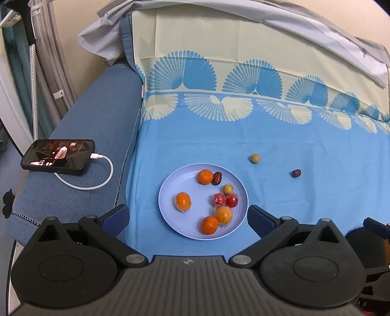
Can you measure point (283, 234) to the date at pixel (296, 173), in inches?
Answer: 17.9 inches
What distance separates the date at pixel (296, 173) from the camera, in inches?
Answer: 17.7 inches
Find the depth of point (88, 61). [inches]
Answer: 29.4 inches
For point (283, 234) and point (97, 102), whose distance to the camera is larger?
Answer: Point (97, 102)
Is the plate at pixel (168, 194) out past 30 inches from the camera?
Answer: Nope
Does the gap between the lens and point (208, 173) exceed 30 inches?
Answer: Nope
Distance from the plate at pixel (168, 194) to point (320, 46), in inches?
Answer: 34.8 inches
Quick one: depth of point (320, 46), in inches?
Answer: 20.7 inches
